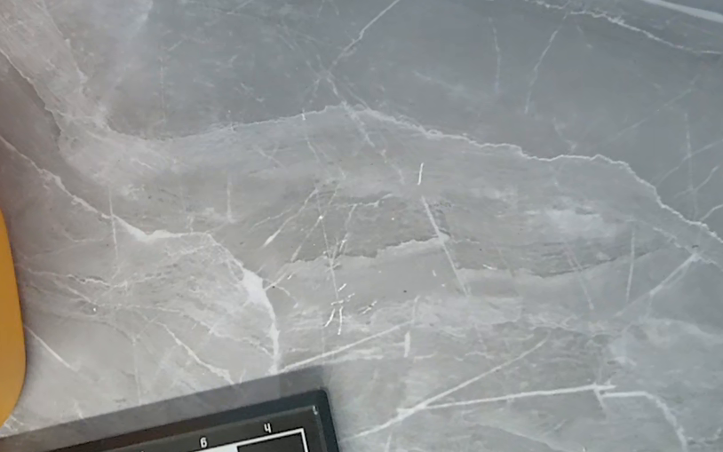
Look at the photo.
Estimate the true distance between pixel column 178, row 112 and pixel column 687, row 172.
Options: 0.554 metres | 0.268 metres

0.268 metres

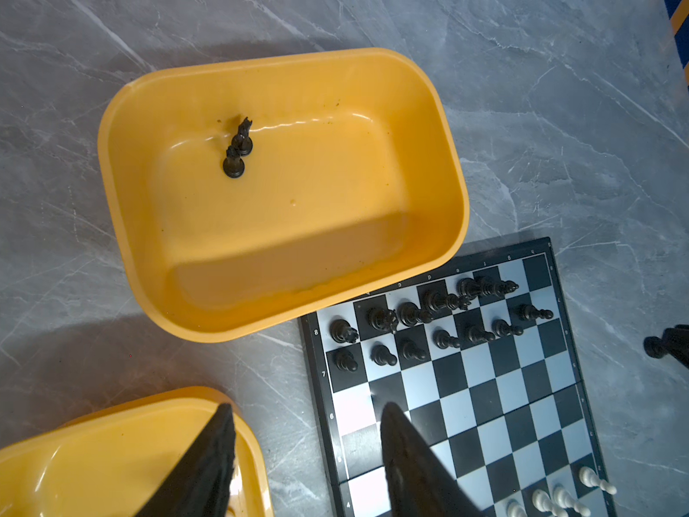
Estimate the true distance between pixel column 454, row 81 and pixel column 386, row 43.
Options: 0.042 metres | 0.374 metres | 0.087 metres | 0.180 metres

0.087 metres

